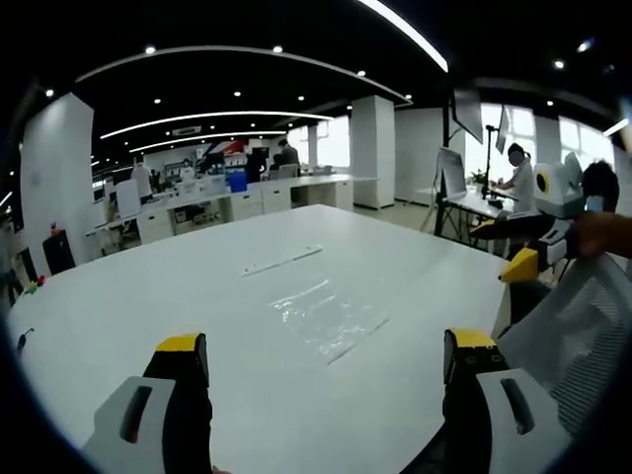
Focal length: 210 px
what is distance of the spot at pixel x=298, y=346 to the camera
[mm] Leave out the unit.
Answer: 340
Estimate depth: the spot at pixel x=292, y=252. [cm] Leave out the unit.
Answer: 71.3
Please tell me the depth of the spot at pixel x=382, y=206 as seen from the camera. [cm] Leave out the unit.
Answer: 477.5
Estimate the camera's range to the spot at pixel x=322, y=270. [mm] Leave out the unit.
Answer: 597
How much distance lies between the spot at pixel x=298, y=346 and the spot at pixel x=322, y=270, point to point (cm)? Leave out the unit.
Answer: 28.0
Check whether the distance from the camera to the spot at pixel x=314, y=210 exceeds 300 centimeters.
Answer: no
